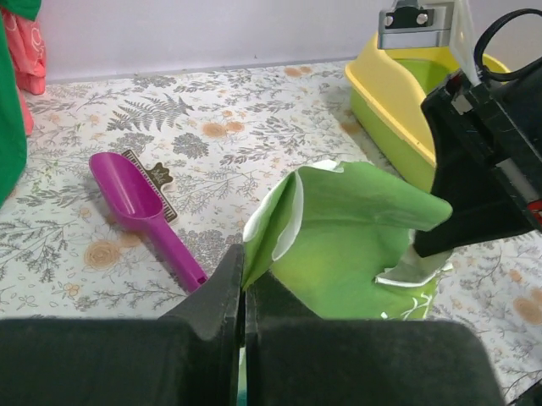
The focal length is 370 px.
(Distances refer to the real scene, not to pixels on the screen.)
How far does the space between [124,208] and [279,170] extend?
25.3cm

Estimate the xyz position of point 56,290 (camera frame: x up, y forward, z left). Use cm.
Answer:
(-9.4, 37.5, 23.1)

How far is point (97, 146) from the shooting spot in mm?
528

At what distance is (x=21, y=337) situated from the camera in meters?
0.03

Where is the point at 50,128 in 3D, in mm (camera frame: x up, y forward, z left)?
(114, 532, 335)

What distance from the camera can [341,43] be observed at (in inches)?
35.74

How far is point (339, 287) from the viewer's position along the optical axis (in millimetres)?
179

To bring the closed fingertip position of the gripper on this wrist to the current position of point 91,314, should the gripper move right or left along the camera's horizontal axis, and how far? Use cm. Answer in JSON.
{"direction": "left", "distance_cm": 17.7}

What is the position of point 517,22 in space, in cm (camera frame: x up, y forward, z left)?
(34.4, 71.6, -46.8)

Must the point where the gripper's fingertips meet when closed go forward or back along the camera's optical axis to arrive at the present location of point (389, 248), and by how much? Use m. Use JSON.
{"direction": "forward", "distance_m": 0.028}

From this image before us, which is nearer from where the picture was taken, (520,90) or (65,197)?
(520,90)

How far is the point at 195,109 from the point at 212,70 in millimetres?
149

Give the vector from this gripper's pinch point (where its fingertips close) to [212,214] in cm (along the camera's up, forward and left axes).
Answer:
(0.5, 34.5, 6.9)

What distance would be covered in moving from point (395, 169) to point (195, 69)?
43.3 cm

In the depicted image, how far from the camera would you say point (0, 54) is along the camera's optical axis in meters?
0.42

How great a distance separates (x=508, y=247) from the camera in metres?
0.58

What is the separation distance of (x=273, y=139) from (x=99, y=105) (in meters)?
0.30

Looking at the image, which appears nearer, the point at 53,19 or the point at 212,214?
the point at 212,214

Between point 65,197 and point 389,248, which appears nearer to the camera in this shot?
point 389,248

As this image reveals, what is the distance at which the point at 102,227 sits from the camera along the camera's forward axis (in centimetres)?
44.0

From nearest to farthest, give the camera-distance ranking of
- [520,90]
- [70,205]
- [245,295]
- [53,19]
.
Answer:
[245,295], [520,90], [70,205], [53,19]

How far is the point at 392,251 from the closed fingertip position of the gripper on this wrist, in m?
0.08

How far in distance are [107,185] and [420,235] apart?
0.34 metres

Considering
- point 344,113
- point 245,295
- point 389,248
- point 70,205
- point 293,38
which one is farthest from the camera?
point 293,38

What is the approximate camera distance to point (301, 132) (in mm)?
666

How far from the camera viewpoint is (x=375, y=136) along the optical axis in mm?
667

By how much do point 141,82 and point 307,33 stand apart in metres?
0.40
